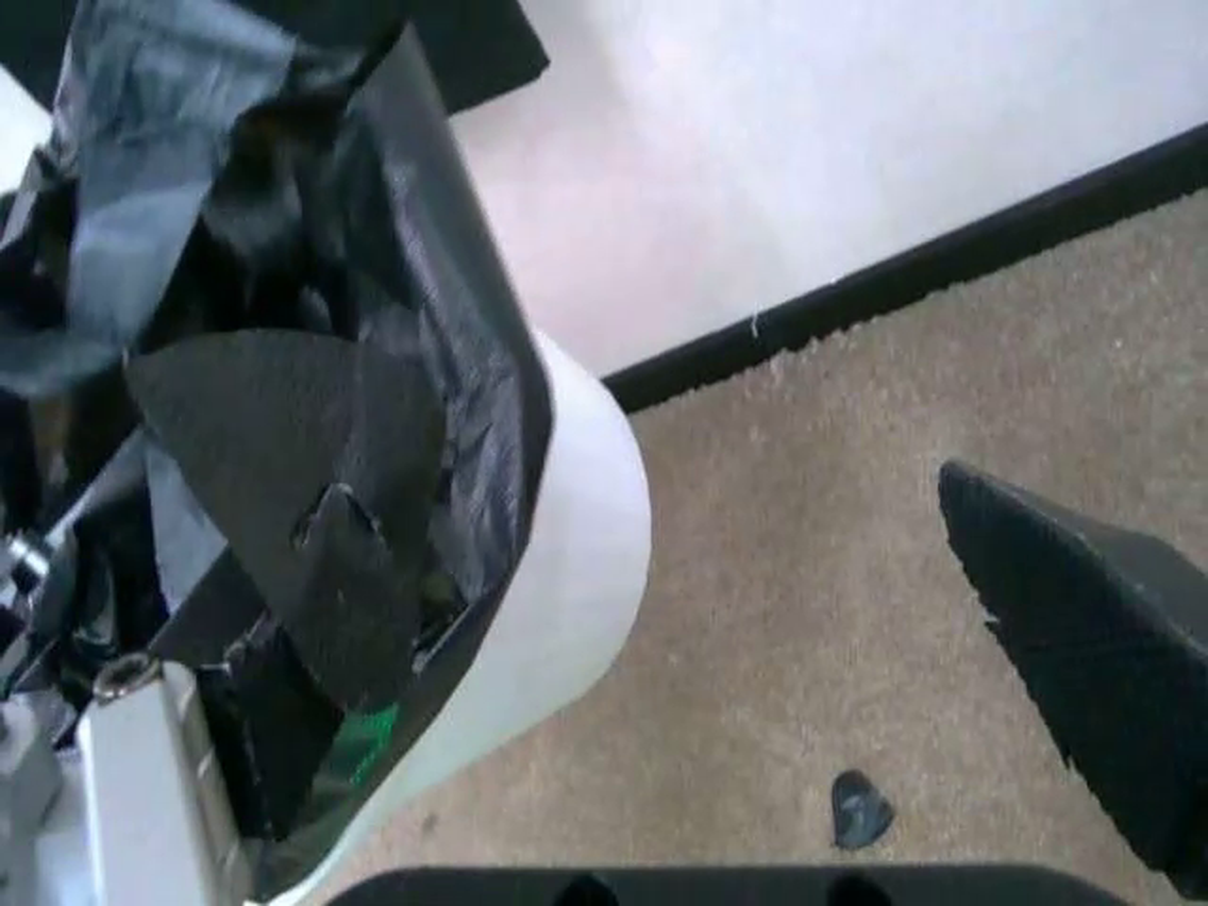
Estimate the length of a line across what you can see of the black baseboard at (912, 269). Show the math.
True size ≈ 4.3 cm
Opposite edges: (905, 253), (924, 296)
Size in the image = sqrt((924 - 905)^2 + (296 - 253)^2) = 47 px
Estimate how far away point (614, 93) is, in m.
0.454
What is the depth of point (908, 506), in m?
0.536
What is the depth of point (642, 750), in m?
0.569
